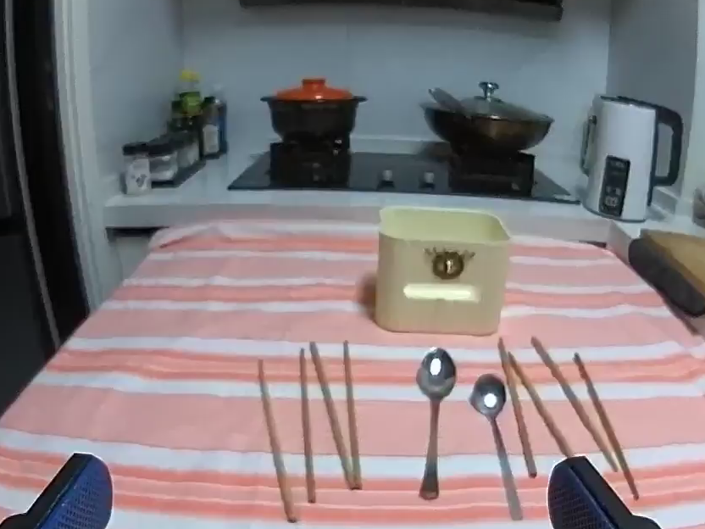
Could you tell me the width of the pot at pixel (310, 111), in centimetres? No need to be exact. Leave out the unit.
20
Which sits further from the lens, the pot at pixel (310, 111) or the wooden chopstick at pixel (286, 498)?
pot
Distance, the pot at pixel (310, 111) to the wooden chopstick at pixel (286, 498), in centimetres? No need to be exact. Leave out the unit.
94
